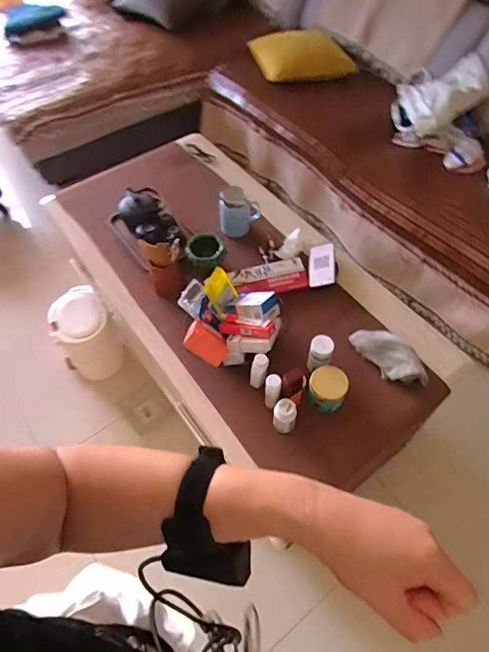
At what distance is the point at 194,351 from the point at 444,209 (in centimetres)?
97.6

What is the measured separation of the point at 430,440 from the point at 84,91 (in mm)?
1967

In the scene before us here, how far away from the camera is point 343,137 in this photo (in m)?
1.637

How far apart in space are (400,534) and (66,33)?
2.340m

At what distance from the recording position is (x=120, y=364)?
1517mm

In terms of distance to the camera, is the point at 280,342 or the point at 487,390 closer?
the point at 280,342

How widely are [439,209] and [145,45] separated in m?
1.390

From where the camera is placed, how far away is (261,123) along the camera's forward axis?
1.744 metres

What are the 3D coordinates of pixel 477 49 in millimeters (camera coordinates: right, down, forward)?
(839, -994, 1581)

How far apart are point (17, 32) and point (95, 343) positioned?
4.856 feet

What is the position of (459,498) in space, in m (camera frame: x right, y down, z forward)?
(0.790, 0.635, 1.613)

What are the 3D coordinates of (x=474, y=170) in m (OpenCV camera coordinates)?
(0.777, -0.524, 1.483)

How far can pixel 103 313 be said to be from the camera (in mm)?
1344

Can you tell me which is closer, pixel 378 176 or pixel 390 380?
pixel 390 380

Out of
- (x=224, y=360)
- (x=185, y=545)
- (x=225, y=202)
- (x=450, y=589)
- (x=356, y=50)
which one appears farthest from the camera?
(x=356, y=50)

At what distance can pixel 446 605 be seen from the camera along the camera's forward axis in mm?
282

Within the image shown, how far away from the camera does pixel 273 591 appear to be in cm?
113.3

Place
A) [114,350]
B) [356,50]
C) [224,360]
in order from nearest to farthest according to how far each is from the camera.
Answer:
[224,360]
[114,350]
[356,50]

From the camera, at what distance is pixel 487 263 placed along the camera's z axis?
1345mm

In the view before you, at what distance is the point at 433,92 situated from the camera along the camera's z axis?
5.070ft

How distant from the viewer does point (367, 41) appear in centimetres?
177.5

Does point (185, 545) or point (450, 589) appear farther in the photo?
point (185, 545)

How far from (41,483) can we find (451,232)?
1.432 metres
